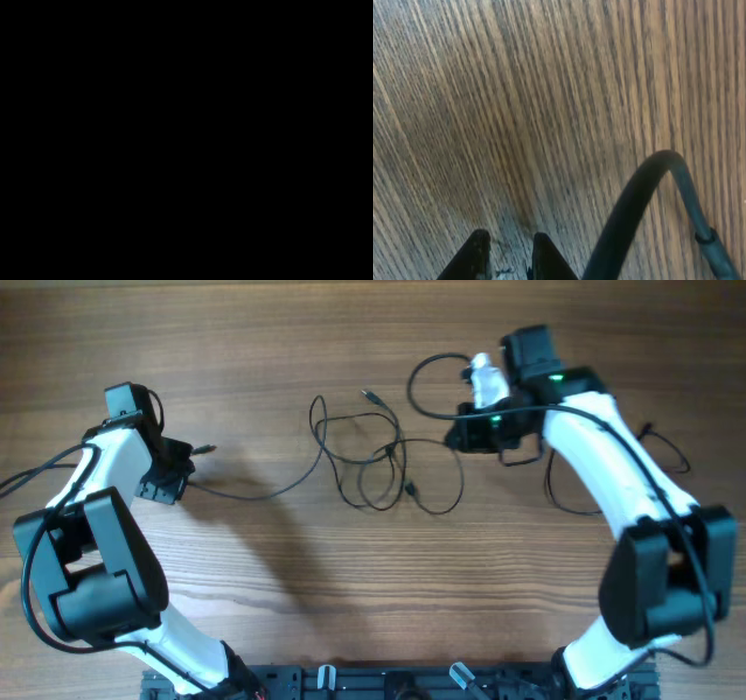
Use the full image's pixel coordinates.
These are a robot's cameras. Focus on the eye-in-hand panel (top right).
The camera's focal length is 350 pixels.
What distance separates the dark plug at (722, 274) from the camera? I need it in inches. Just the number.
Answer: 5.0
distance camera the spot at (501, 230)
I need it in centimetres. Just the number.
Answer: 10.8
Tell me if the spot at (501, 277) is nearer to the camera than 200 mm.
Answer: Yes.
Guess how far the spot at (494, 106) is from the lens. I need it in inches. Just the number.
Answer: 3.7
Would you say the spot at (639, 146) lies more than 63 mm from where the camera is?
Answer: Yes.
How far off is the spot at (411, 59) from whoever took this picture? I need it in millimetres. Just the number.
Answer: 86
